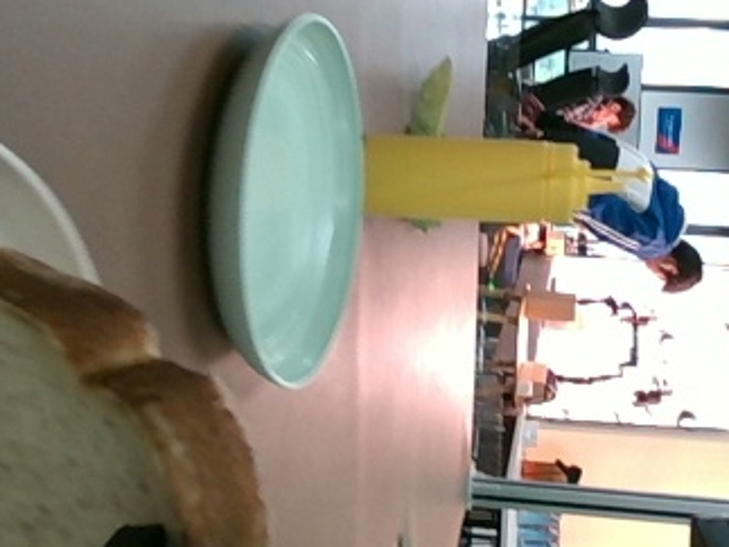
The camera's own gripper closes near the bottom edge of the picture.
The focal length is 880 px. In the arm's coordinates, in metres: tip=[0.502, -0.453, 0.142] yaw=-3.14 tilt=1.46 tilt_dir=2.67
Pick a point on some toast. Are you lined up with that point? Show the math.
Toast: pixel (44, 478)
Going straight down, the gripper lands at: (66, 500)
Gap right in the image ≈ 0.002 m
Gap up in the image ≈ 0.003 m
Image right, in the arm's axes = (cos(yaw), sin(yaw)) = (cos(-3.14), sin(-3.14)) = (-1.000, -0.002)
Image up, in the arm's axes = (-sin(yaw), cos(yaw)) = (0.002, -1.000)
Move = gap right × image right + gap up × image up = 0.002 × (-1.000, -0.002) + 0.003 × (0.002, -1.000) = (-0.002, -0.003) m
New position = tip + move = (0.502, -0.453) + (-0.002, -0.003) = (0.500, -0.456) m
Length of the move = √((-0.002)² + (-0.003)²) = 0.004 m
Lined up (within 0.02 m)? 0.004 < 0.02, so yes
